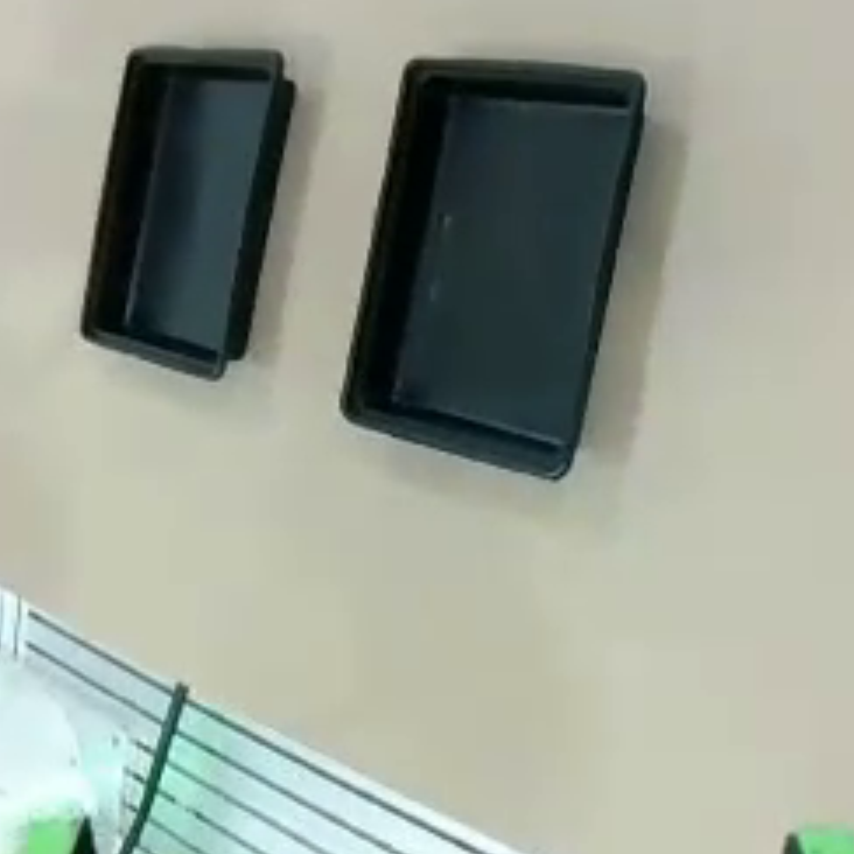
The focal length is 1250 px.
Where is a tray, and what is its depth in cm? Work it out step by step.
Position in the image: (509, 155)
Edges: (453, 451), (531, 63)
Size in the image = √((531 - 453)² + (451 - 63)²) = 396 px
True size ≈ 19.1 cm
Depth = focal length × true size / size in the image = 1250 × 19.1 / 396 = 60.3 cm
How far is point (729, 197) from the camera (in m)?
0.539
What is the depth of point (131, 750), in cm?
102.6
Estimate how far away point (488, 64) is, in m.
0.584
